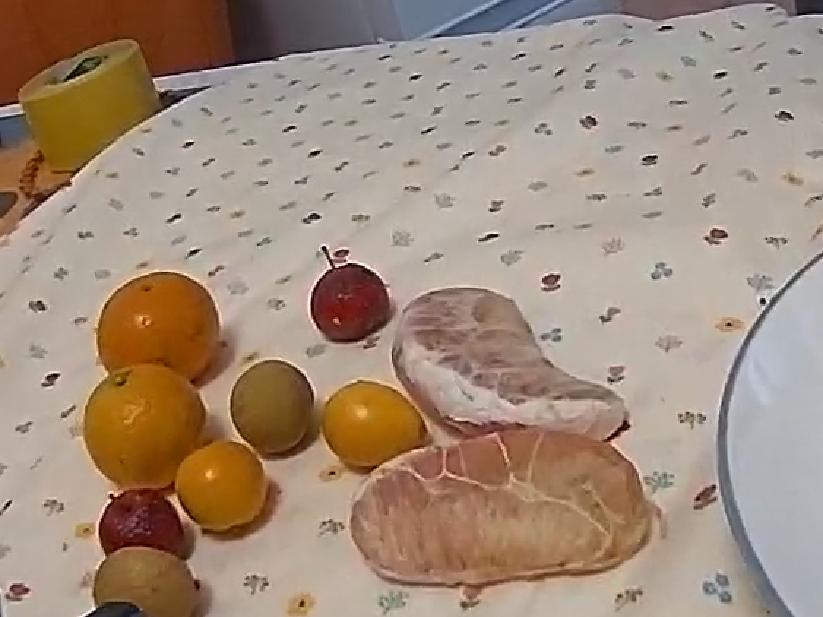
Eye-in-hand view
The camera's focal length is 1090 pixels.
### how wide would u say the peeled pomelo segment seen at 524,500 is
It measures about 1.5 inches.

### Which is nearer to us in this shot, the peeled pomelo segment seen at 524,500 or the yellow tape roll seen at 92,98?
It's the peeled pomelo segment.

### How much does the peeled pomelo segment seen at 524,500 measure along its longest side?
2.9 inches.

